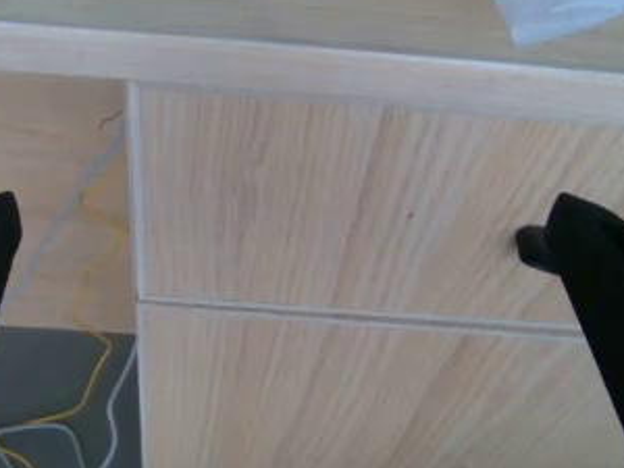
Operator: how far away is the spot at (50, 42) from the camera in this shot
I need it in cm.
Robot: 22.9
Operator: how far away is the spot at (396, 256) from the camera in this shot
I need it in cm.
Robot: 32.0
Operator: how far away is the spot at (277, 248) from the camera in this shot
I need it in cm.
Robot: 31.3
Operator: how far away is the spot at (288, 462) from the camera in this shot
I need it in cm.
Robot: 47.3
